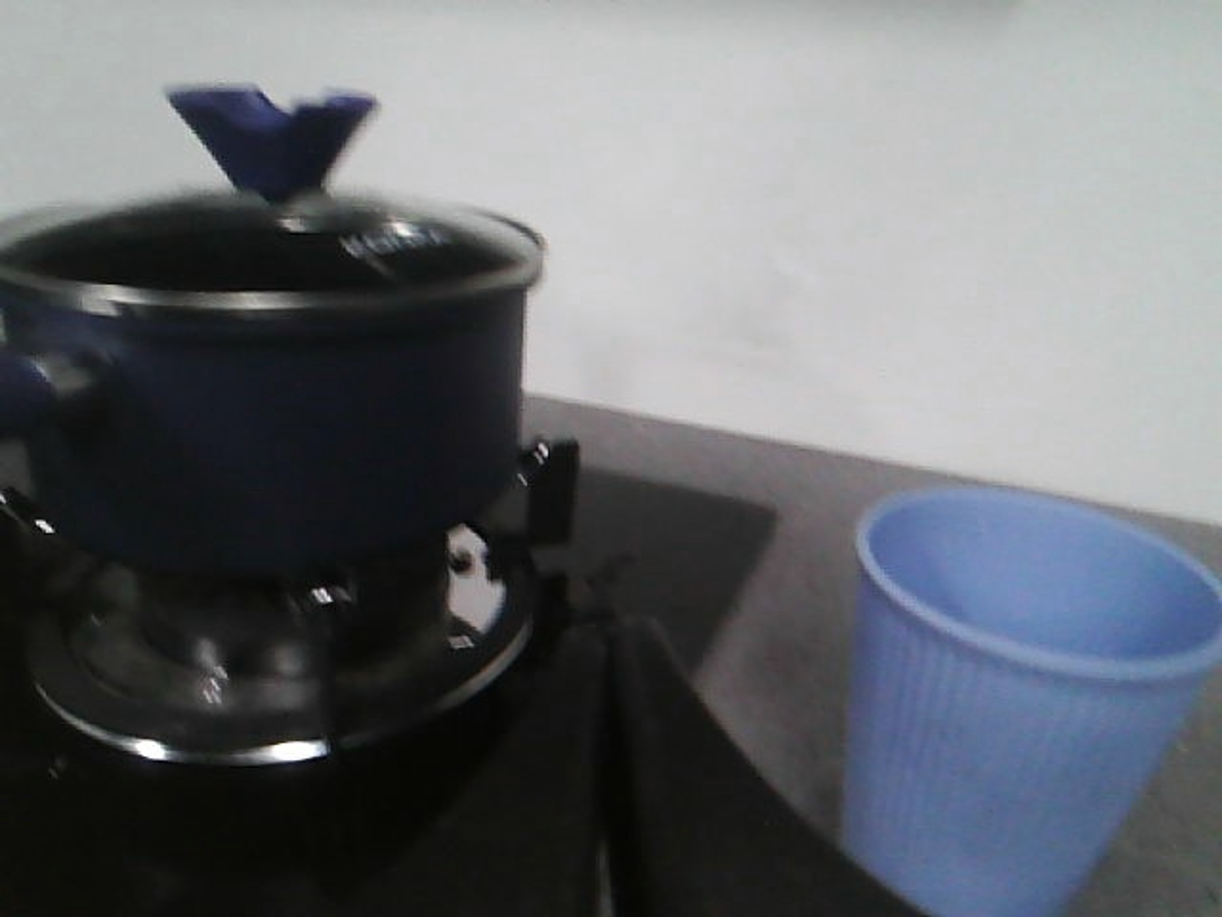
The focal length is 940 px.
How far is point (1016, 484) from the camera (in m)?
0.51
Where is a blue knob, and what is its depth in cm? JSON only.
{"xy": [273, 130], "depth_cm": 28.1}
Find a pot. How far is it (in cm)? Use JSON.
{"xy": [270, 423], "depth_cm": 25.0}
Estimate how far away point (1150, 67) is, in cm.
42.1
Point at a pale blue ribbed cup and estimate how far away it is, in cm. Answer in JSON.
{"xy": [1022, 690], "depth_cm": 19.6}
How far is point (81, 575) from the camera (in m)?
0.34
